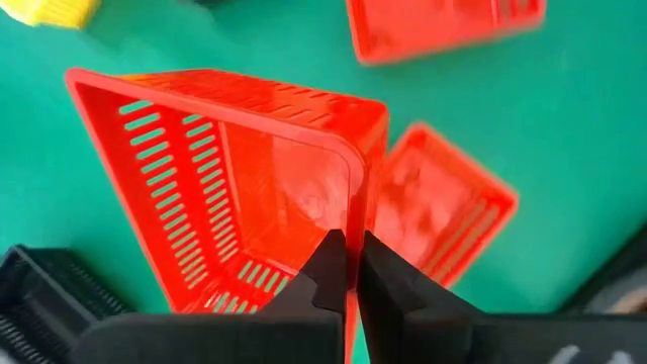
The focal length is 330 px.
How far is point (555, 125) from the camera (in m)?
0.327
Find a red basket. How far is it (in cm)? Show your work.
Pixel: (402, 29)
Edges: (352, 32), (513, 32)
Span in the image = 513 - 352 = 161 px
Physical span: about 16.4 cm
Distance = focal length * physical span / span in the image = 330 * 16.4 / 161 = 33.6 cm
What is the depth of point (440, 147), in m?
0.302
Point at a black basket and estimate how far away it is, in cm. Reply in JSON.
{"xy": [36, 293], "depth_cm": 40.4}
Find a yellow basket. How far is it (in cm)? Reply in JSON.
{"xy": [68, 16], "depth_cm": 36.7}
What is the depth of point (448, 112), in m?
0.341
